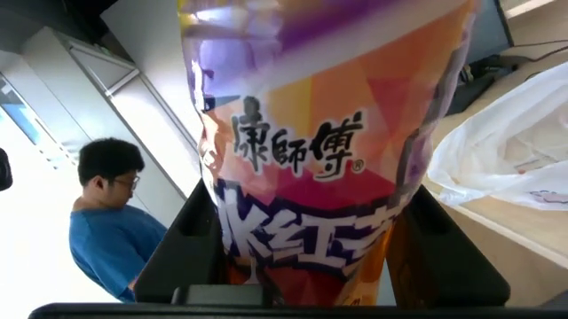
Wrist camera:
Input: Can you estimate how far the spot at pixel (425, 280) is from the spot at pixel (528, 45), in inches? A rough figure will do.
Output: I'd say 40 inches.
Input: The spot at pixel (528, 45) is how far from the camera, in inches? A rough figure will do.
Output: 31 inches.
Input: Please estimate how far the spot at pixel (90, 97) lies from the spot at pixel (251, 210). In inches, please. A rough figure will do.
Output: 99 inches
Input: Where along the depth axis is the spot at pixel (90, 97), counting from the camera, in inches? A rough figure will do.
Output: Maybe 83 inches.
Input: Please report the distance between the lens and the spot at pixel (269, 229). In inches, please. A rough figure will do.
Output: Roughly 3 inches.
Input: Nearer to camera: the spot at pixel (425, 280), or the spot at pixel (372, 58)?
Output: Closer: the spot at pixel (372, 58)
